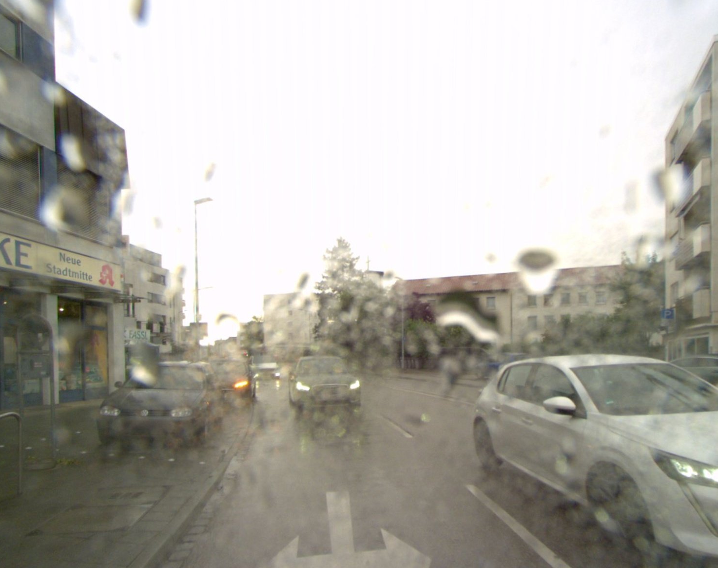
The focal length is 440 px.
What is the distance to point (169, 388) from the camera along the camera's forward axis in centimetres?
1000

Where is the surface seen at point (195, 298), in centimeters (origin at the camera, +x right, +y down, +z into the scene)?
(-691, 72, 1940)

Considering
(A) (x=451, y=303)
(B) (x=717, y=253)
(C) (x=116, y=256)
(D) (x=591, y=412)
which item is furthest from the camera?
(A) (x=451, y=303)

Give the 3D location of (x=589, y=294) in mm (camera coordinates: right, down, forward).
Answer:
(27103, 1321, 51537)

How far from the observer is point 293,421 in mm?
10807

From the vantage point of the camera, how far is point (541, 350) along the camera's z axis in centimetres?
3459

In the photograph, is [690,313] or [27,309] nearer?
[27,309]

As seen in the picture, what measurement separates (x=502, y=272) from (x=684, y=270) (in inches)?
1473

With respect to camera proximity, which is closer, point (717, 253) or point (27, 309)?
point (27, 309)

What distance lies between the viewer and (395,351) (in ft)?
143

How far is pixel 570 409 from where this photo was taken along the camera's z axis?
4362 millimetres

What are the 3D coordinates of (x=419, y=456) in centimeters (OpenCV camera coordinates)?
(98, 275, 671)

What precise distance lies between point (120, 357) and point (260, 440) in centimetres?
845

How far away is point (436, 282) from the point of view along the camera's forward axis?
61672 mm

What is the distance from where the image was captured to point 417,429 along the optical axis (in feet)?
29.8

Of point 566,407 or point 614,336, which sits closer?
point 566,407

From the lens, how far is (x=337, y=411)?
36.0 ft

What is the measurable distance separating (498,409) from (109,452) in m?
6.34

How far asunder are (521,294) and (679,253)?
32.0 metres

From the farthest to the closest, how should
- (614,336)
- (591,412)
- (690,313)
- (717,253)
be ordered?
1. (614,336)
2. (690,313)
3. (717,253)
4. (591,412)

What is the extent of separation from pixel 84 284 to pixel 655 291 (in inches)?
1400

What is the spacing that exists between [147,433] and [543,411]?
5904 mm

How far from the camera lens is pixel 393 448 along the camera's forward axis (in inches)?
289
